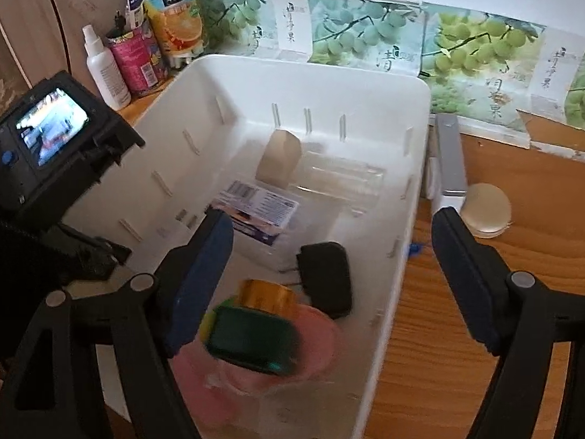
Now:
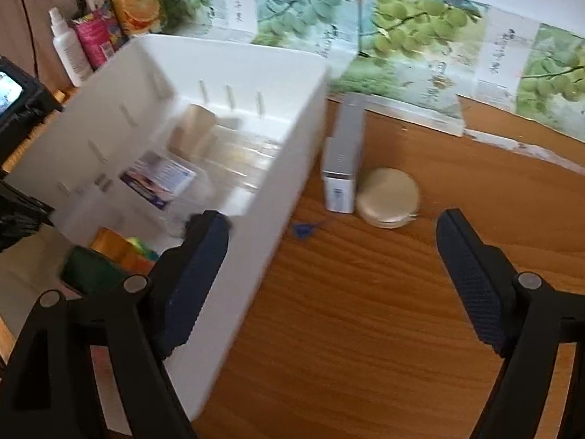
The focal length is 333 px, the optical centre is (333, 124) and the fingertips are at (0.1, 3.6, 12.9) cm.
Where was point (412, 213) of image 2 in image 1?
[508, 222]
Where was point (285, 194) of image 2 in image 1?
[407, 216]
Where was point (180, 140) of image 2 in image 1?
[277, 169]
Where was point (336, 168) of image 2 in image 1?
[453, 186]
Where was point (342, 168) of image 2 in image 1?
[458, 185]
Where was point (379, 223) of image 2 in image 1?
[482, 234]
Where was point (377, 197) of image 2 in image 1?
[477, 211]
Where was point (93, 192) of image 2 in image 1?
[179, 231]
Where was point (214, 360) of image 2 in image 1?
[360, 392]
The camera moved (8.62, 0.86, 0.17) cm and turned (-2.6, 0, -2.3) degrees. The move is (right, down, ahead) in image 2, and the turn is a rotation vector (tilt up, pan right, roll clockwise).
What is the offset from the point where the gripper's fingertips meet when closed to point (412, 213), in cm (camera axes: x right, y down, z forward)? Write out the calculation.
Same point in image 1: (508, 222)
Lens distortion: too large to triangulate
Estimated depth ≈ 25.3 cm
Right of the camera ≈ 6.2 cm
Down from the camera ≈ 7.1 cm
Offset = (right, down, depth) - fingertips = (6.2, 7.1, 25.3) - (0.1, 3.6, 12.9) = (6.1, 3.5, 12.4) cm
Between the fingers? no
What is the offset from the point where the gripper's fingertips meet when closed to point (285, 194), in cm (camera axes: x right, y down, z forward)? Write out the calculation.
Same point in image 1: (407, 216)
Lens distortion: small
Corrected for the turn = (407, 216) rotated by (2.6, 0, 2.3) degrees = (403, 203)
Parallax in x = 403 - 285 = 118 px
Pixels from centre = 403 - 333 = 70 px
Depth = (focal length × move right - pixels from centre × move ahead) / parallax = (333 × 8.62 - 70 × 0.17) / 118 = (2870.46 - 11.9) / 118 = 2858.56 / 118 = 24.2 cm
Right of the camera ≈ -3.6 cm
Down from the camera ≈ 5.2 cm
Offset = (right, down, depth) - fingertips = (-3.6, 5.2, 24.2) - (0.1, 3.6, 12.9) = (-3.7, 1.6, 11.3) cm
Between the fingers? no
